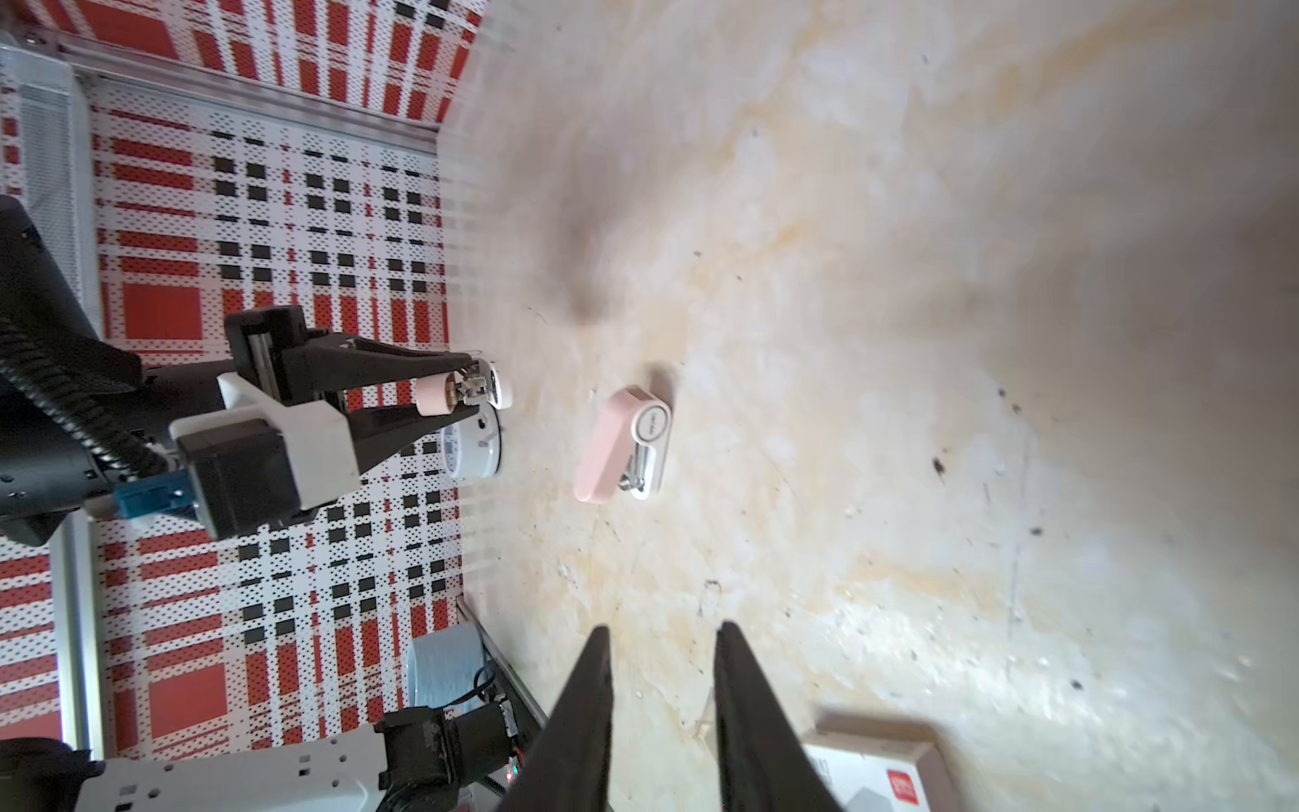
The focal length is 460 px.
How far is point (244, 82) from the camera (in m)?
0.636
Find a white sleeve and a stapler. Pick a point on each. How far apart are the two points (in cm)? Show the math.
White sleeve: at (879, 767), depth ≈ 15.5 cm
Stapler: at (618, 444), depth ≈ 25.1 cm
Offset in the image plane ≈ 13.5 cm
Depth offset = 25.1 − 15.5 = 9.6 cm
Straight-line distance = √(offset in the image plane² + depth offset²) = √(13.5² + 9.6²) = 16.6 cm
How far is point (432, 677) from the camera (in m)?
0.601
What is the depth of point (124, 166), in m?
0.585
